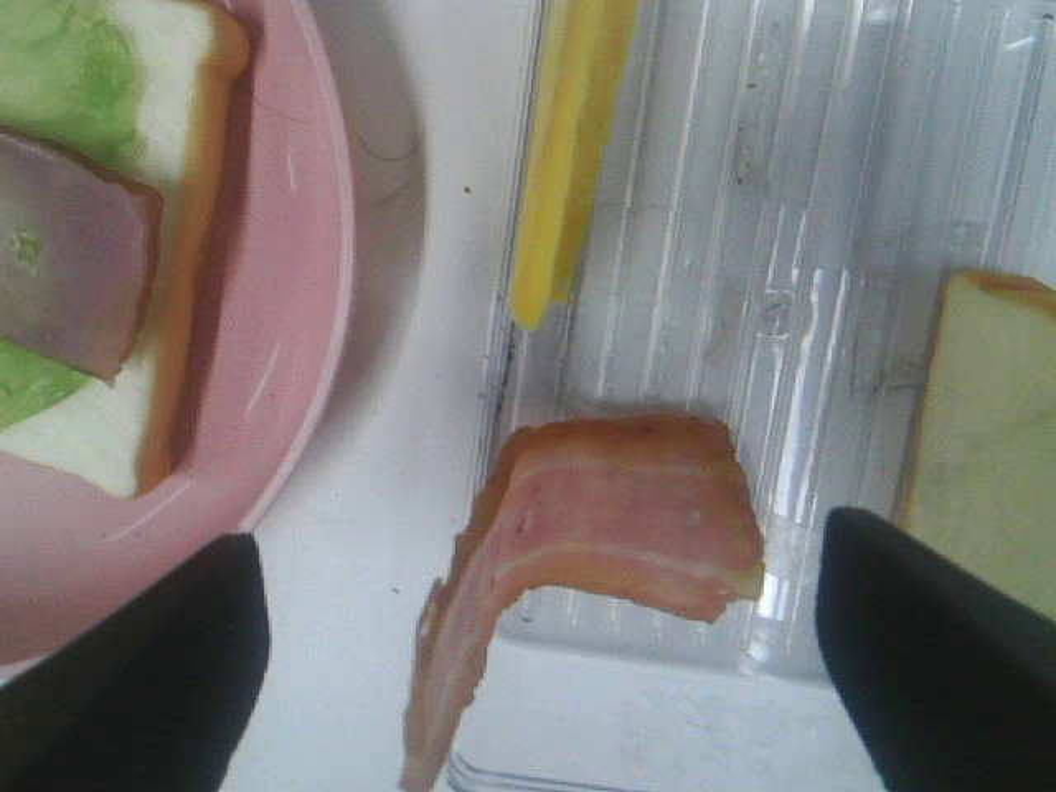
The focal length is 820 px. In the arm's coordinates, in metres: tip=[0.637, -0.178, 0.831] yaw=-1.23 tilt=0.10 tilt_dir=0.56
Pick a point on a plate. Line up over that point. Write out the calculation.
Plate: at (83, 551)
Where the gripper would land: (528, 395)
Error right in the picture: about -0.109 m
Error up in the picture: about -0.039 m
Picture right, in the arm's axes = (cos(yaw), sin(yaw)) = (cos(-1.23), sin(-1.23)) = (0.334, -0.942)
Picture up, in the arm's axes = (-sin(yaw), cos(yaw)) = (0.942, 0.334)
Move = error right * picture right + error up * picture up = -0.109 * (0.334, -0.942) + (-0.039) * (0.942, 0.334) = (-0.073, 0.090) m
Goal = tip + move = (0.637, -0.178) + (-0.073, 0.090) = (0.564, -0.088) m
Distance to move = sqrt((-0.073)^2 + 0.090^2) = 0.116 m
Lined up before moving (within 0.02 m)? 0.116 >= 0.02, so no
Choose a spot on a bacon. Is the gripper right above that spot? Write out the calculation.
Bacon: at (621, 507)
Where the gripper would land: (528, 395)
Error right in the picture: about 0.023 m
Error up in the picture: about -0.024 m
Picture right, in the arm's axes = (cos(yaw), sin(yaw)) = (cos(-1.23), sin(-1.23)) = (0.334, -0.942)
Picture up, in the arm's axes = (-sin(yaw), cos(yaw)) = (0.942, 0.334)
Move = error right * picture right + error up * picture up = 0.023 * (0.334, -0.942) + (-0.024) * (0.942, 0.334) = (-0.015, -0.030) m
Goal = tip + move = (0.637, -0.178) + (-0.015, -0.030) = (0.622, -0.208) m
Distance to move = sqrt((-0.015)^2 + (-0.030)^2) = 0.034 m
Lined up (within 0.02 m)? 0.034 >= 0.02, so no
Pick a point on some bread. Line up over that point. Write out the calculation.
Bread: at (108, 436)
Where the gripper would land: (528, 395)
Error right in the picture: about -0.094 m
Error up in the picture: about -0.004 m
Picture right, in the arm's axes = (cos(yaw), sin(yaw)) = (cos(-1.23), sin(-1.23)) = (0.334, -0.942)
Picture up, in the arm's axes = (-sin(yaw), cos(yaw)) = (0.942, 0.334)
Move = error right * picture right + error up * picture up = -0.094 * (0.334, -0.942) + (-0.004) * (0.942, 0.334) = (-0.035, 0.087) m
Goal = tip + move = (0.637, -0.178) + (-0.035, 0.087) = (0.602, -0.091) m
Distance to move = sqrt((-0.035)^2 + 0.087^2) = 0.094 m
Lined up before moving (within 0.02 m)? 0.094 >= 0.02, so no
